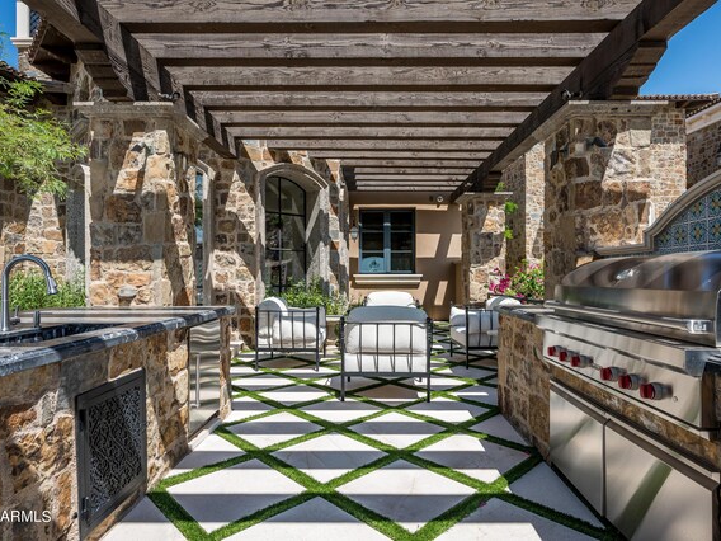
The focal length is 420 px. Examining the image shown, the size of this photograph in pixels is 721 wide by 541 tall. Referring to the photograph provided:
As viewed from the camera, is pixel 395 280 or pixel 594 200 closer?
pixel 594 200

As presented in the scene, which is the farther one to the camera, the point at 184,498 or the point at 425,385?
the point at 425,385

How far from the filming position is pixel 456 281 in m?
9.33

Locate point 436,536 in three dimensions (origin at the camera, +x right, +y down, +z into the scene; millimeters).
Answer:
(327, 1148, 1809)

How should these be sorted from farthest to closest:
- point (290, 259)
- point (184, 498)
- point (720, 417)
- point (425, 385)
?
point (290, 259) → point (425, 385) → point (184, 498) → point (720, 417)

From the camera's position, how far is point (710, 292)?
1.32 meters

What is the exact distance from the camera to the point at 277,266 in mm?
6274

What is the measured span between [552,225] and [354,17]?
2.17 meters

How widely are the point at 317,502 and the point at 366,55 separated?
9.29 feet

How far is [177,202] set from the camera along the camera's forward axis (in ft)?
10.9

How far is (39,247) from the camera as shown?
661 centimetres

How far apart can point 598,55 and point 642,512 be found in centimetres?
275

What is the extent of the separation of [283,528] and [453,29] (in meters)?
2.98

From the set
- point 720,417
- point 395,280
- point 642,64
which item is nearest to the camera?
point 720,417

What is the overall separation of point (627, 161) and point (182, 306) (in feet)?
11.4

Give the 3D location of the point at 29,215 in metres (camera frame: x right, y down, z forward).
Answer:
(-5.14, -0.86, 6.62)

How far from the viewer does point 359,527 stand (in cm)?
188

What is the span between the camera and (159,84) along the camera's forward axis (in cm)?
318

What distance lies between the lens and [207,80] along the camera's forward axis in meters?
3.46

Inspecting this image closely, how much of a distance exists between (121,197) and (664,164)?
378 inches

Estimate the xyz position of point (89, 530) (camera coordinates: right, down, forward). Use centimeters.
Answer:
(-107, 103, 168)

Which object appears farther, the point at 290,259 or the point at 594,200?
the point at 290,259

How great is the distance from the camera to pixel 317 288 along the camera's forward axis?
21.0 feet
